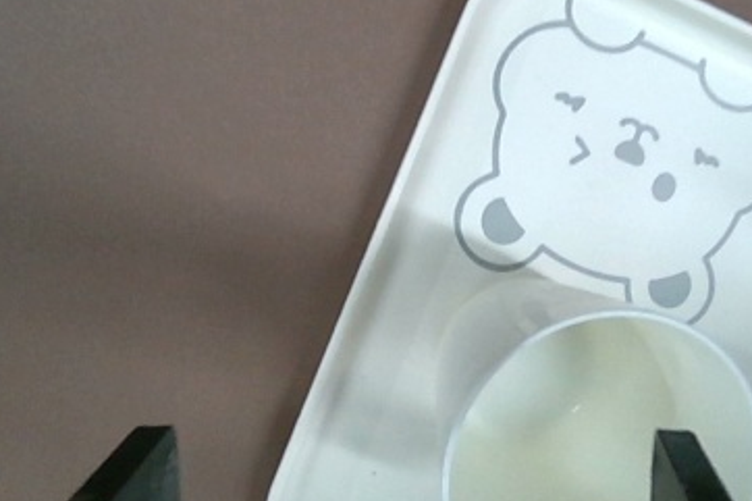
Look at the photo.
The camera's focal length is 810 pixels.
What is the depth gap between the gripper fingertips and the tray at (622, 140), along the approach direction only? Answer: 4.0 inches.
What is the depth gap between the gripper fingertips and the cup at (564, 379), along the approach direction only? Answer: 3.6 inches.
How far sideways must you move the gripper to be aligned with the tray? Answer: Right 2.4 inches.
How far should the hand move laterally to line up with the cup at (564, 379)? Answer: Right 1.6 inches.
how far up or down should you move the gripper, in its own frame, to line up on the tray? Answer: Up 2.5 inches.
